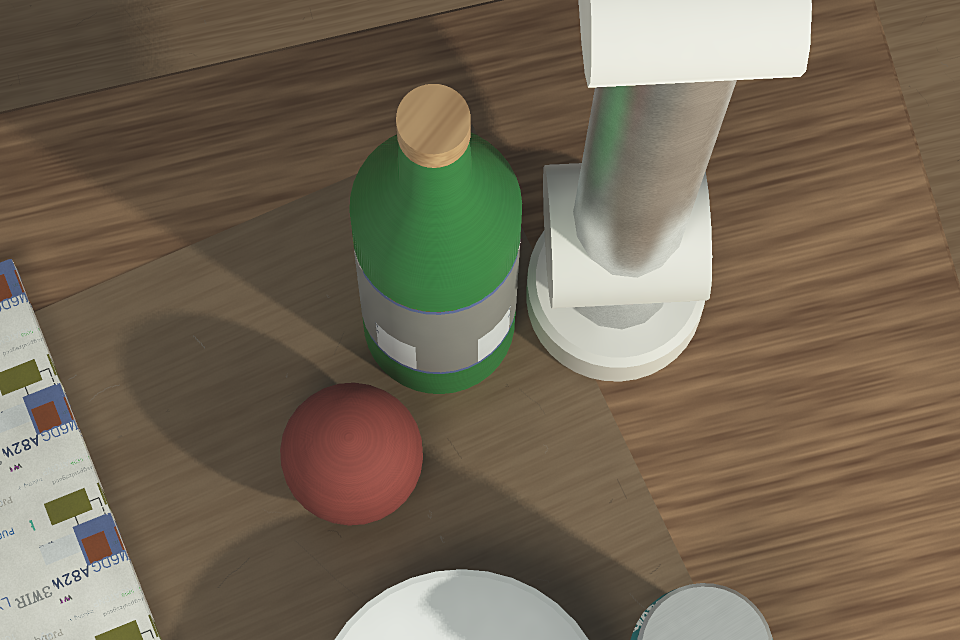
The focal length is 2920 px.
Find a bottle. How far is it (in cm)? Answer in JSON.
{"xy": [436, 247], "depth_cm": 124.9}
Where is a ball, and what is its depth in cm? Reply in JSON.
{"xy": [351, 454], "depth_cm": 137.2}
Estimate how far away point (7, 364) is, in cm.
142.8
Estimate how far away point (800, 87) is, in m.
1.496
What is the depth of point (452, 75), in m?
1.497
